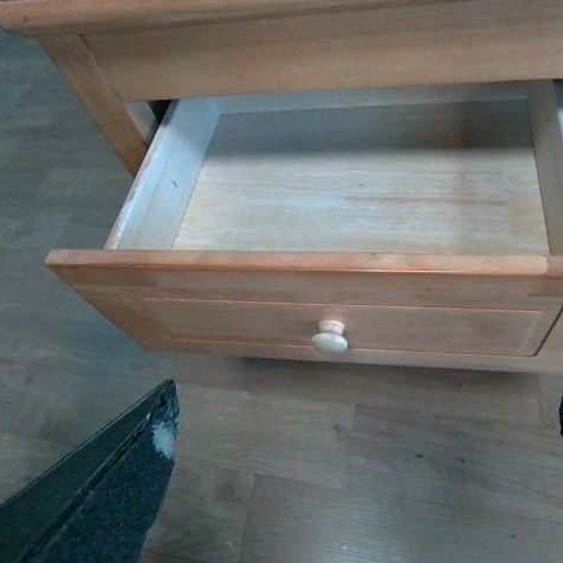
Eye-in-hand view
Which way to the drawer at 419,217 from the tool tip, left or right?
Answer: right
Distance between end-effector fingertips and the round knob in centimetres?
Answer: 21.4
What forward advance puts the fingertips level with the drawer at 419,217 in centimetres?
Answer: 31.1
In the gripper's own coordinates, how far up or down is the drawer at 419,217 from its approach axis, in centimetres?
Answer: down by 8.3
